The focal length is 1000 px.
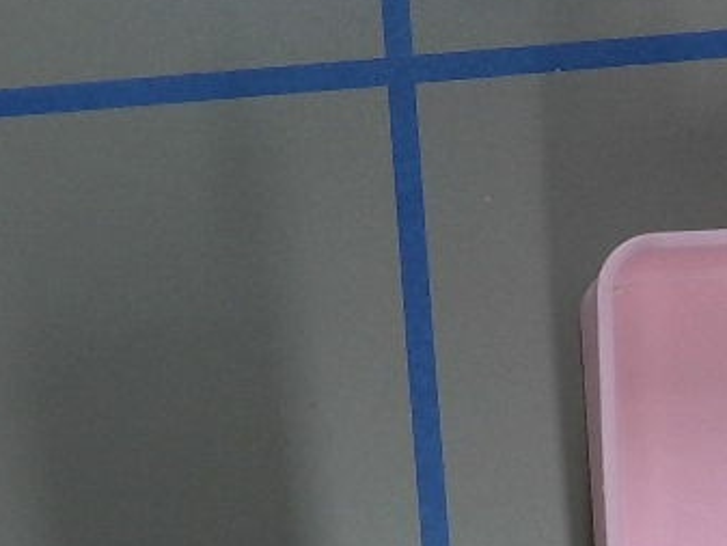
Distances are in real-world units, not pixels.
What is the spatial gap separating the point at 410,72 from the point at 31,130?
0.14m

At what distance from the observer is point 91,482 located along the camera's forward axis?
0.36 meters

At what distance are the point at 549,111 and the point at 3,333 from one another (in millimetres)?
212

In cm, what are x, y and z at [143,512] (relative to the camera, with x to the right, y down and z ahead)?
(-7.9, 8.6, 36.3)

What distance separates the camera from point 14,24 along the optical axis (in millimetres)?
372

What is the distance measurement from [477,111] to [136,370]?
0.505ft

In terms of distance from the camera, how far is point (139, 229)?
1.202 ft

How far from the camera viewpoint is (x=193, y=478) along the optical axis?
362mm

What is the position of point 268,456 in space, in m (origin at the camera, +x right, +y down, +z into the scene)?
(-0.034, 0.066, 0.360)

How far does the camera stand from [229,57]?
36.5 cm

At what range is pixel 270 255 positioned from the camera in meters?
0.36

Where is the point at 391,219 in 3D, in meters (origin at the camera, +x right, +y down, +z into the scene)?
(0.010, -0.019, 0.359)

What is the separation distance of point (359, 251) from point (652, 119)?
11.5cm

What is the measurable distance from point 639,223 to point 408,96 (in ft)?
0.31

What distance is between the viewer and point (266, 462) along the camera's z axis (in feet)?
1.18

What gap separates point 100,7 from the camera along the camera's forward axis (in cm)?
36.9

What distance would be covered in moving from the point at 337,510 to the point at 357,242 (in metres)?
0.10

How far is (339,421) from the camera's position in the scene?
359mm
